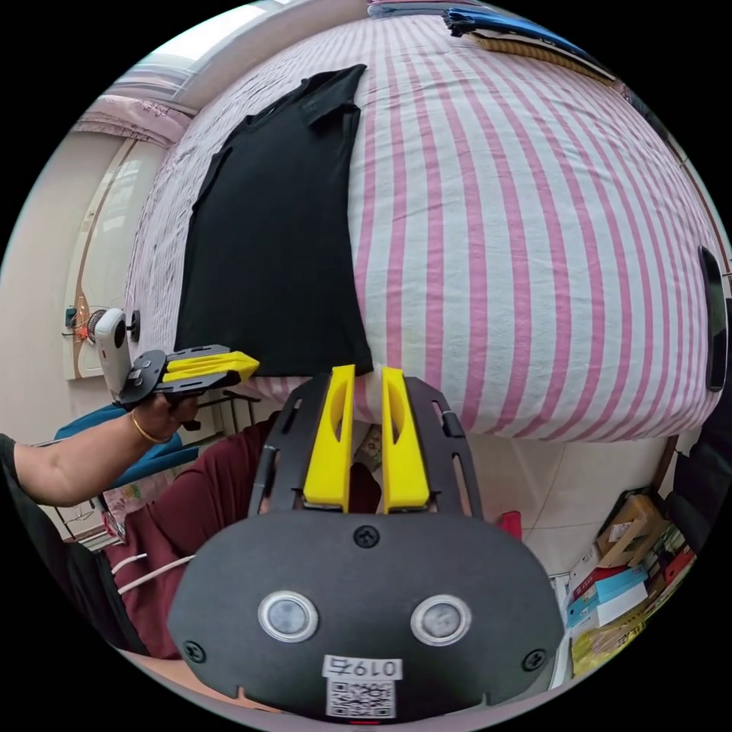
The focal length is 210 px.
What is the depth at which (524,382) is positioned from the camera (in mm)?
148

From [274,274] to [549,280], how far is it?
28.8cm

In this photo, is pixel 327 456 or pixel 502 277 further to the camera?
pixel 502 277

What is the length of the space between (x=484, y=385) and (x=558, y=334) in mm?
75

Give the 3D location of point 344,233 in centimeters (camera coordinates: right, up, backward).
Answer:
(-2.6, 14.5, -19.6)

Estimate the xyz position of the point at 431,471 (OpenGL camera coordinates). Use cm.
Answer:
(2.1, -3.3, -6.6)

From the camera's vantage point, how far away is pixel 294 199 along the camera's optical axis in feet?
0.716

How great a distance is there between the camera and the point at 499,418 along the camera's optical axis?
0.570 feet

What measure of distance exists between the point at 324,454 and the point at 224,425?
1.665m

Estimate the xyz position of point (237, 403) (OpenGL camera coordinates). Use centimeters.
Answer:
(-84.6, -19.8, -121.7)

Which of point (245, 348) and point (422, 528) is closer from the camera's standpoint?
point (422, 528)

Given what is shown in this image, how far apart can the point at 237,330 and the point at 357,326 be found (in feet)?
0.640

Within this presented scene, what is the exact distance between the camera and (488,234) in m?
0.143

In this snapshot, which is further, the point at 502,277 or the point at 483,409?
the point at 483,409

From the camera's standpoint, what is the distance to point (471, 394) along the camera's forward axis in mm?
170

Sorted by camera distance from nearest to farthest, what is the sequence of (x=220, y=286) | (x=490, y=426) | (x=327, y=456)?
(x=327, y=456)
(x=490, y=426)
(x=220, y=286)

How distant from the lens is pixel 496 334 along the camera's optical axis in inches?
5.87

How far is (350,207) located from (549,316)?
0.738ft

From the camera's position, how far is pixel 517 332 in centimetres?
14.2

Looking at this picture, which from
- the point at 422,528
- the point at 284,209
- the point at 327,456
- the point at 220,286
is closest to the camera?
the point at 422,528

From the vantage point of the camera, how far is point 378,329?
0.624 ft

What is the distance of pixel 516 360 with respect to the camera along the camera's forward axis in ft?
0.479

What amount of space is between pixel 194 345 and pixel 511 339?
506 millimetres
